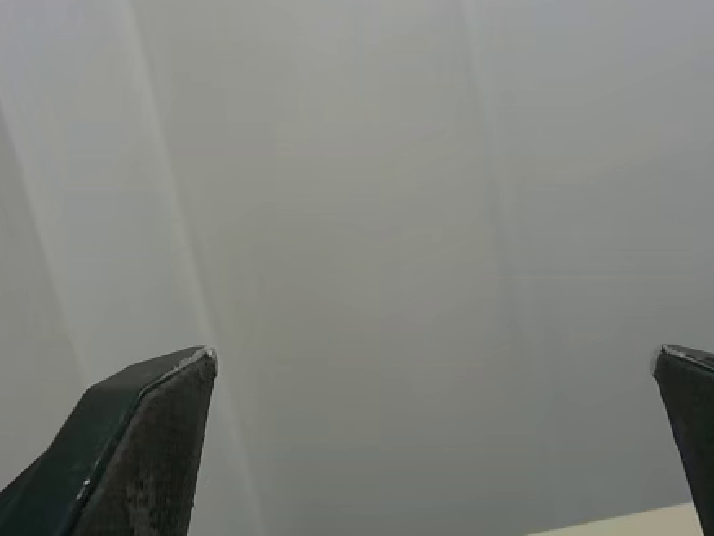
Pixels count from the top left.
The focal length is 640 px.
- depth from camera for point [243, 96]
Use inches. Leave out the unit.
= 32.0
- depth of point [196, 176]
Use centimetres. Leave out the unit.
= 82.3
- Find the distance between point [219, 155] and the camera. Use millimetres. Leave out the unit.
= 820
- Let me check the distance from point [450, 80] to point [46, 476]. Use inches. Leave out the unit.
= 31.1
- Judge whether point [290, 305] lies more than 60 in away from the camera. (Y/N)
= N.
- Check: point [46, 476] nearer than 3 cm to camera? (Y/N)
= N.
